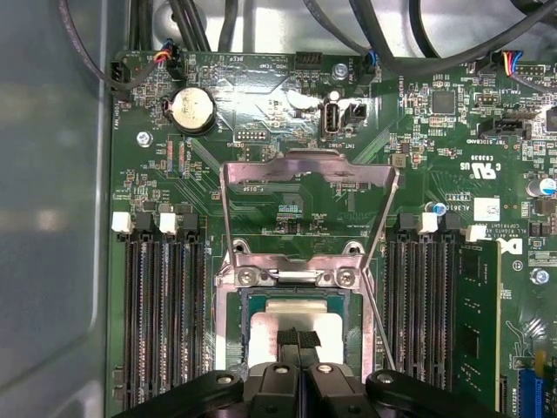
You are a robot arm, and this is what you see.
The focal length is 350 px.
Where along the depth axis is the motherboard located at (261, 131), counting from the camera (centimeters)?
about 16.9 cm

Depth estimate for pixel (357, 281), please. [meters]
about 0.165 m

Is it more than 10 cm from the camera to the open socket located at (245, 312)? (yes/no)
yes

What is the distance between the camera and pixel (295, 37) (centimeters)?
about 18.4 cm

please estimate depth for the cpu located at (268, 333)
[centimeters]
about 16.0 cm

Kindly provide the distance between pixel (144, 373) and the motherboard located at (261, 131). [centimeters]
about 13.0 cm

